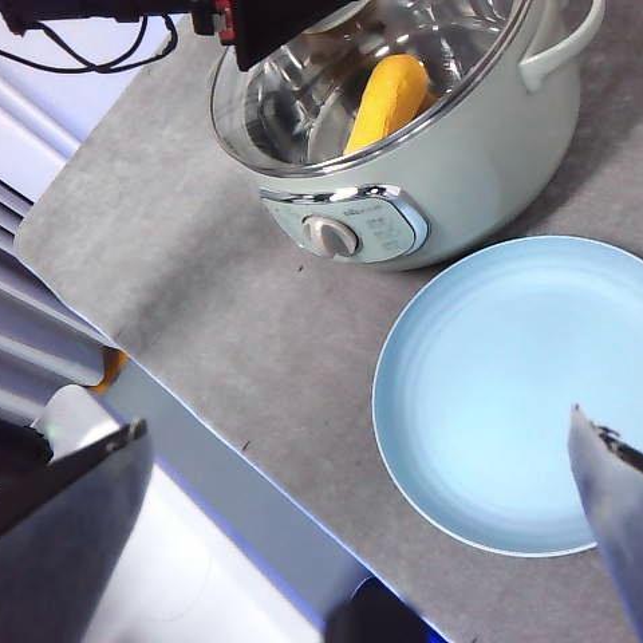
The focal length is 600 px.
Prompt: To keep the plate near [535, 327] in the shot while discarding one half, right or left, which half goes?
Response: left

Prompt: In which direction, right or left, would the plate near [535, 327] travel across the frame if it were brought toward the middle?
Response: left

